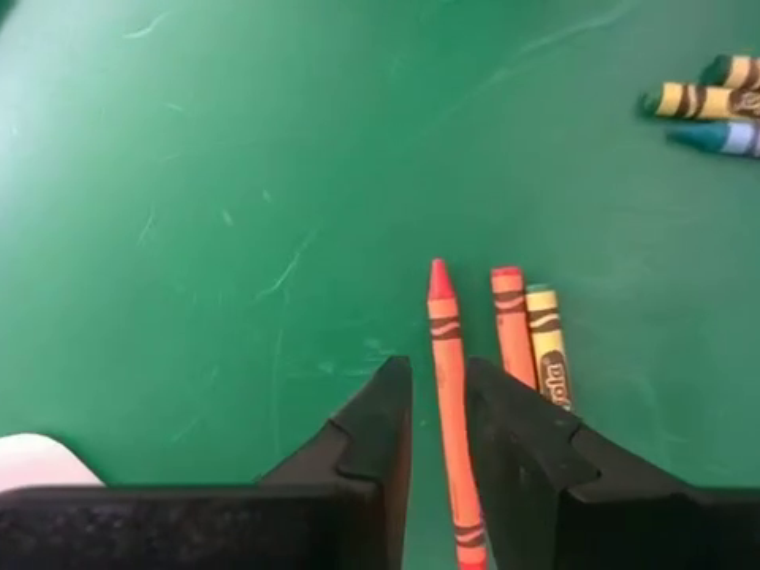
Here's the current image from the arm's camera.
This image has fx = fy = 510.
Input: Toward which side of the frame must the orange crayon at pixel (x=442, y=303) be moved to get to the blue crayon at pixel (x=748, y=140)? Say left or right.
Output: right
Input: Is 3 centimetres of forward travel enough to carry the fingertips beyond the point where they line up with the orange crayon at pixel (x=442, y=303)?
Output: No
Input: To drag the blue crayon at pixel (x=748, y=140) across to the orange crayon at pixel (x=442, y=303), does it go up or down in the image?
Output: down
